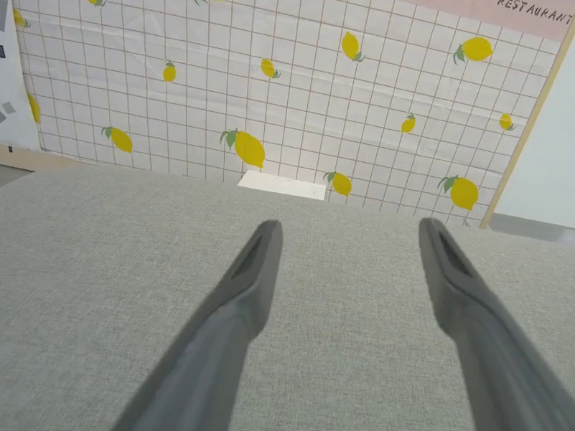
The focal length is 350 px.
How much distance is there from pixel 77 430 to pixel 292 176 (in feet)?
2.611

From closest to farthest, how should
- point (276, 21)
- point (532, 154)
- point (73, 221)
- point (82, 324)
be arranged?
1. point (82, 324)
2. point (73, 221)
3. point (276, 21)
4. point (532, 154)

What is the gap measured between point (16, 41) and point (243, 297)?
1.091 m

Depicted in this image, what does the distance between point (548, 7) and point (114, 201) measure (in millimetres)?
881

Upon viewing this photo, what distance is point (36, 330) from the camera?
0.240 m

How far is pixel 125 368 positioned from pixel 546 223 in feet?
4.305

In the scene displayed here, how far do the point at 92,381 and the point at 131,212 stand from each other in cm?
18.3

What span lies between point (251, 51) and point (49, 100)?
1.778ft

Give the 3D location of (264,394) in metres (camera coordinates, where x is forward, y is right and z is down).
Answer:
(0.212, -0.013, 0.106)

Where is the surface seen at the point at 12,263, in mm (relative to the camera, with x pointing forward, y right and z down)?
(291, -209, 37)

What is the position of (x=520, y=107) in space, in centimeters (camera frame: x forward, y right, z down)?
(75.6, 55.2, -25.7)

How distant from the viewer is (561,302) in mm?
303

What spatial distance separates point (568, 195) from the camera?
1026mm

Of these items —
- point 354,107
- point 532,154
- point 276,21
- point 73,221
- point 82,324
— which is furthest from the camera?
point 532,154

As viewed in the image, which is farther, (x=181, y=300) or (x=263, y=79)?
(x=263, y=79)

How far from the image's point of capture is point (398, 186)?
912 millimetres

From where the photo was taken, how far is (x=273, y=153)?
92.4 cm

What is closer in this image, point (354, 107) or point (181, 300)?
point (181, 300)

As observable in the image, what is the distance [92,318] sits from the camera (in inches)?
9.85

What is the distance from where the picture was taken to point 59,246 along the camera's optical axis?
1.019ft

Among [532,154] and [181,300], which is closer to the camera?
[181,300]

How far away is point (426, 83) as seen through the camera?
30.34 inches

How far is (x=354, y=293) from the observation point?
0.286 meters
